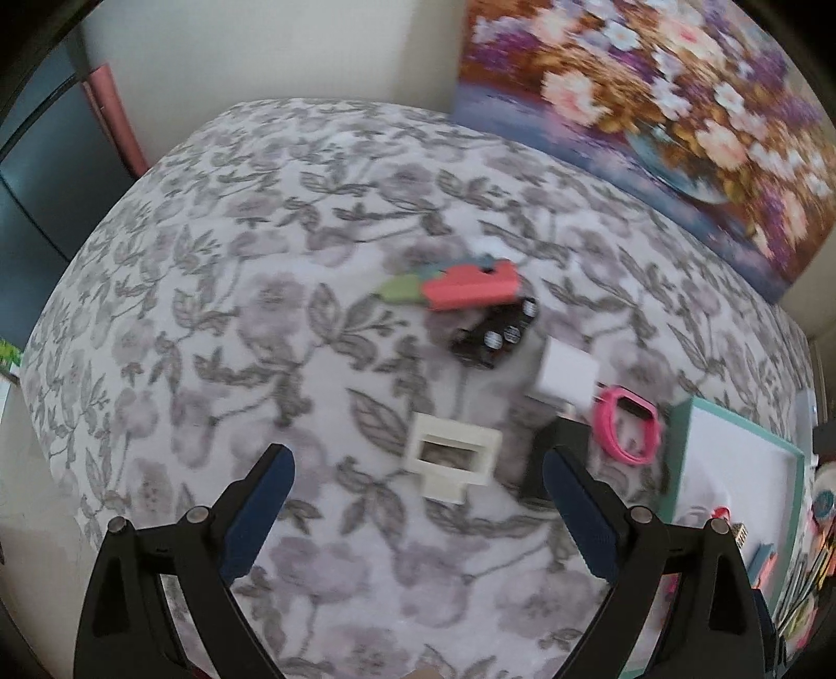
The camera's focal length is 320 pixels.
Is the pink watch's pixel x-coordinate less than half the image width?
no

To push the pink watch off the nearer of the photo's left and right edges, which side of it do I poke, left or right?
left

Which thirds line could the floral cloth at (216, 324) reach without crossing the centre of the frame: right or left?
left

Splitting the image down the middle, would the left piece hold more or less of the floral cloth at (216, 324) than the right piece?
more

